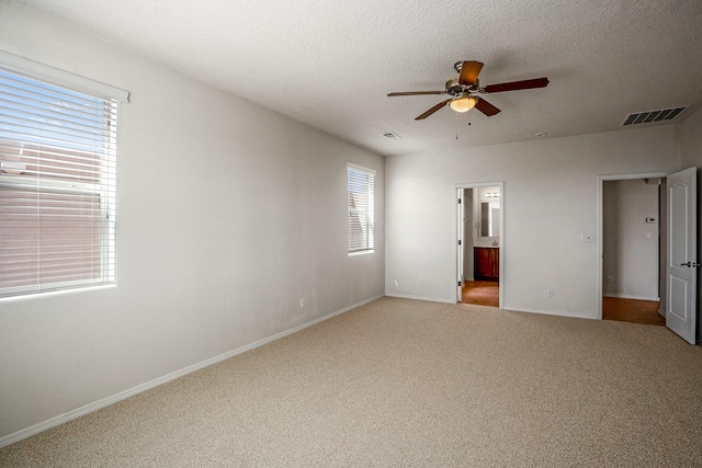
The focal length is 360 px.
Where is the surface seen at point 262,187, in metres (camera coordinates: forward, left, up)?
(4.03, 1.00, 0.52)

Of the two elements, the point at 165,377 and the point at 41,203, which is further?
the point at 165,377

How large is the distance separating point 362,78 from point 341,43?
63 cm

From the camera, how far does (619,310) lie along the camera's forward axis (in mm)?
5590

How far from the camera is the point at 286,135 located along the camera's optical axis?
4.39m

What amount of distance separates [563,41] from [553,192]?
3282 mm

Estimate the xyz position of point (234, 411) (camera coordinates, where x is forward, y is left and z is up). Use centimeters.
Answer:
(254, 84, -127)

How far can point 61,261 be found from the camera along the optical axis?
8.03ft

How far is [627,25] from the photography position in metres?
2.41

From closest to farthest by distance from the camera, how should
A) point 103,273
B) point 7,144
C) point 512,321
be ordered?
point 7,144, point 103,273, point 512,321

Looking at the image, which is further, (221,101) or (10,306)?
(221,101)

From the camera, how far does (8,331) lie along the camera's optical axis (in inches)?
86.0

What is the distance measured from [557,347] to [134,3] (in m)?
4.80

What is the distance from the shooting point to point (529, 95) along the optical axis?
12.1 ft

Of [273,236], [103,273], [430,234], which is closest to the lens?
[103,273]

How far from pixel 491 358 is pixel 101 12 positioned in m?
4.25

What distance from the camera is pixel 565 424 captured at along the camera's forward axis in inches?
93.1

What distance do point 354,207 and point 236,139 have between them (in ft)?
8.53

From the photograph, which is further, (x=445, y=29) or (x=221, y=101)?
(x=221, y=101)

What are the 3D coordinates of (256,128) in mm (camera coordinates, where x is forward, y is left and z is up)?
(3934, 1050, 1165)

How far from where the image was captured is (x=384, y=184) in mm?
6742

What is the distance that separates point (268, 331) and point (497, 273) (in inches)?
245

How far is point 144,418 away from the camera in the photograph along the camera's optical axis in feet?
8.10
